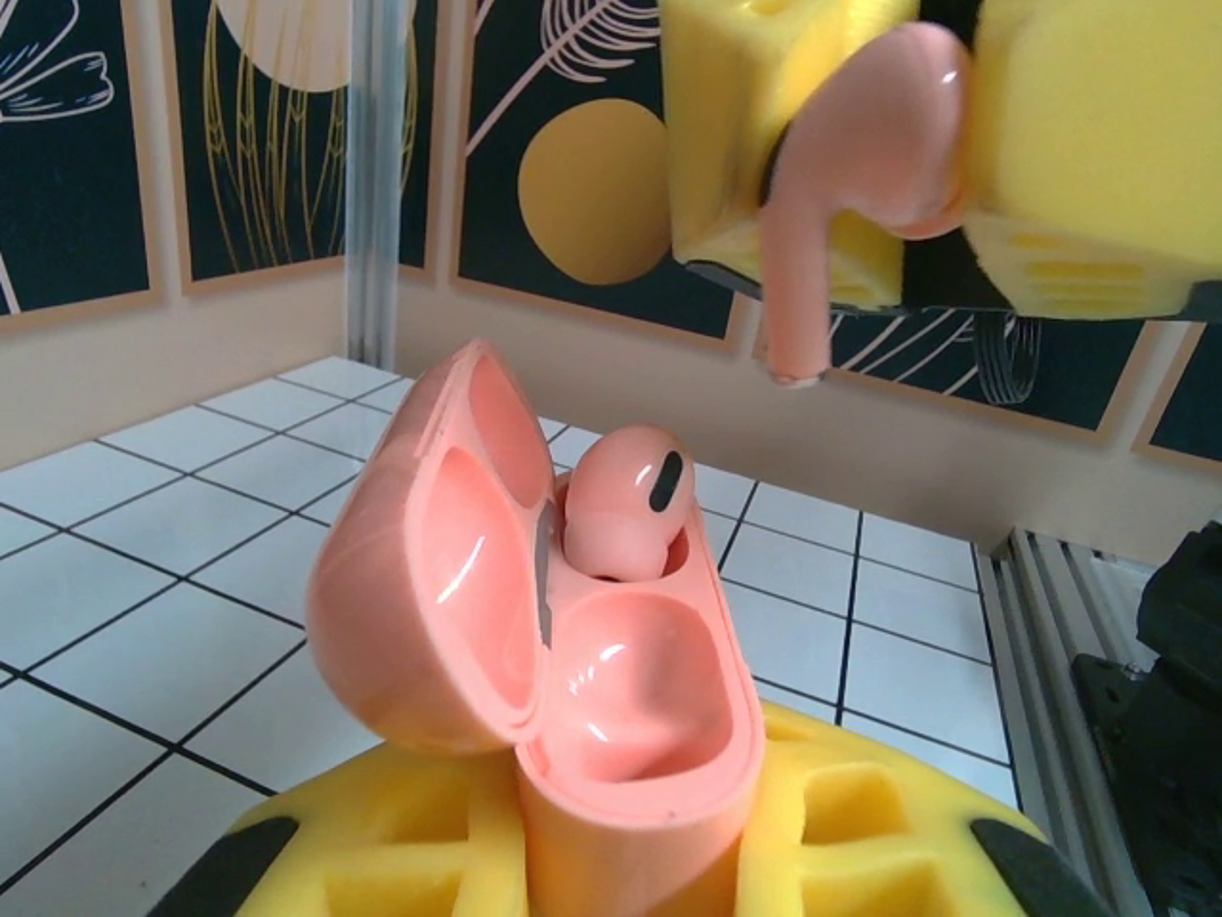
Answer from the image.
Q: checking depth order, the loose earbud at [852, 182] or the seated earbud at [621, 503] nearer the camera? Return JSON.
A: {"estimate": "loose earbud"}
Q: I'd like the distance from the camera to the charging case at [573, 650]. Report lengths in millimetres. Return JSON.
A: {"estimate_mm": 85}
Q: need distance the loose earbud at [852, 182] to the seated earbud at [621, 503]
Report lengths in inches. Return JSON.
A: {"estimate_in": 2}
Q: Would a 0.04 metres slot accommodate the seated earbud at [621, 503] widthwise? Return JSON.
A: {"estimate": true}
